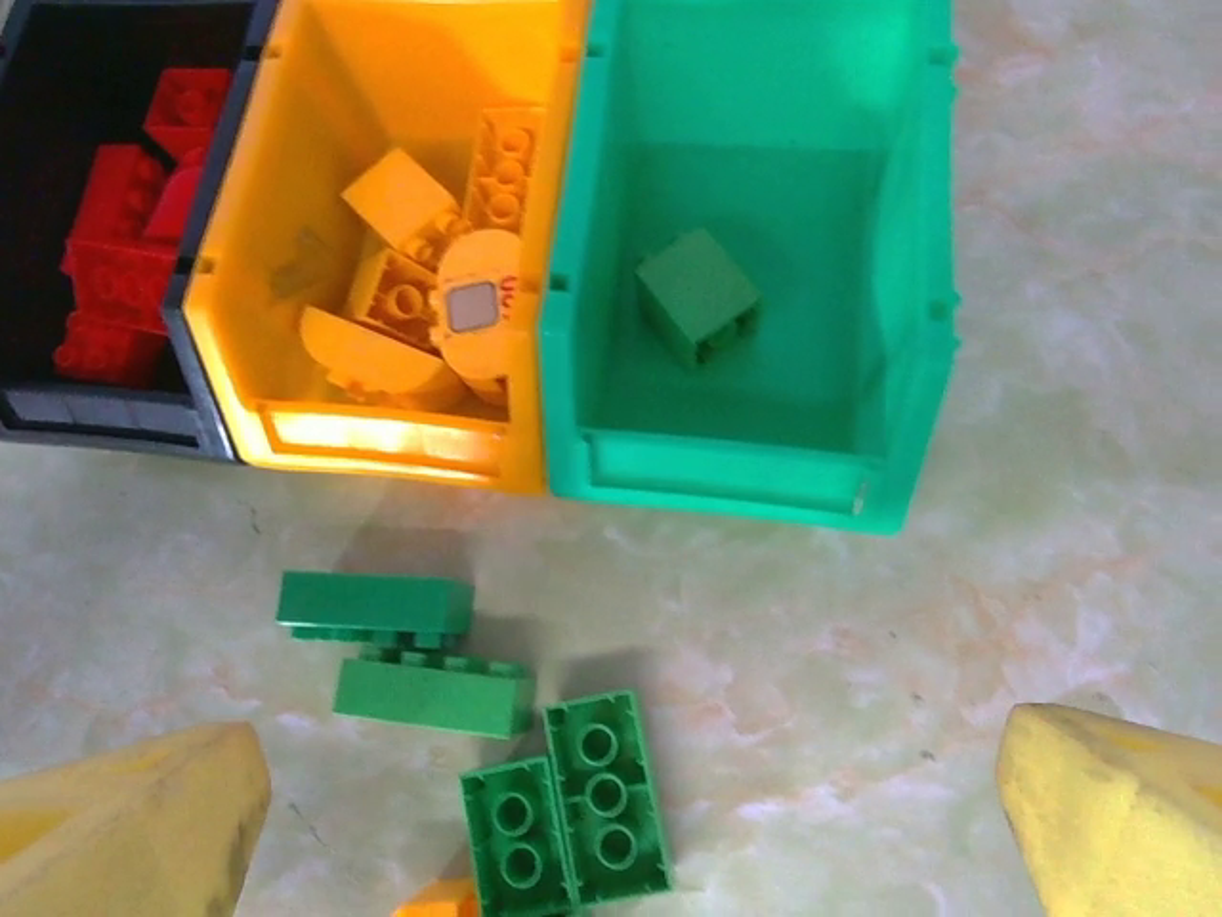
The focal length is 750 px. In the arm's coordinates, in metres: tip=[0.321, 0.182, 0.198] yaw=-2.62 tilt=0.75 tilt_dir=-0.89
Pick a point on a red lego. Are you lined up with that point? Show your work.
Red lego: at (184, 113)
Where the gripper would land if lowered vertically: (707, 711)
Gap right in the image ≈ -0.210 m
Gap up in the image ≈ 0.251 m
Image right, in the arm's axes = (cos(yaw), sin(yaw)) = (cos(-2.62), sin(-2.62)) = (-0.867, -0.498)
Image up, in the arm's axes = (-sin(yaw), cos(yaw)) = (0.498, -0.867)
Move = gap right · image right + gap up · image up = -0.210 · (-0.867, -0.498) + 0.251 · (0.498, -0.867) = (0.307, -0.113) m
Goal = tip + move = (0.321, 0.182) + (0.307, -0.113) = (0.628, 0.069) m
Length of the move = √(0.307² + (-0.113)²) = 0.327 m
Lined up (within 0.02 m)? 0.327 ≥ 0.02, so no
